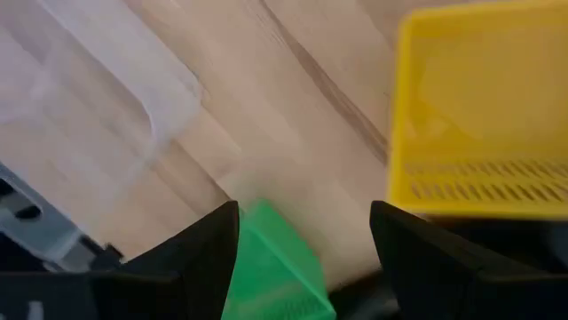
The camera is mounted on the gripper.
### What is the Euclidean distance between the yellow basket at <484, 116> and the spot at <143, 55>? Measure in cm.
26

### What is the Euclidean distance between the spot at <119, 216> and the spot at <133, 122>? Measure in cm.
12

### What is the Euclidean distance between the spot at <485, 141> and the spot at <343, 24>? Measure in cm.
13

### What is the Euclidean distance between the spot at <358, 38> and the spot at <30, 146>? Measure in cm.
34

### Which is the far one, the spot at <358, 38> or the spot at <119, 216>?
spot at <119, 216>

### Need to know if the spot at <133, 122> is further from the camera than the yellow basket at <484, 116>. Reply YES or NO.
YES

